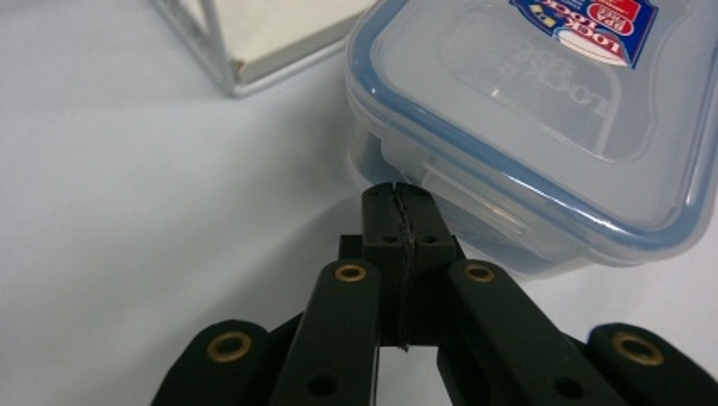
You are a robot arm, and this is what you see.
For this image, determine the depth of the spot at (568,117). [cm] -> 7.8 cm
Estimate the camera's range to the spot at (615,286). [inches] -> 5.0 in
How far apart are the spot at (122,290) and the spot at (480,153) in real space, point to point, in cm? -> 10.6 cm
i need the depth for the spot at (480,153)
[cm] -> 7.2 cm
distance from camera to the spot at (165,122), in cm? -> 13.1 cm
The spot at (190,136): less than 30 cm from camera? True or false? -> true
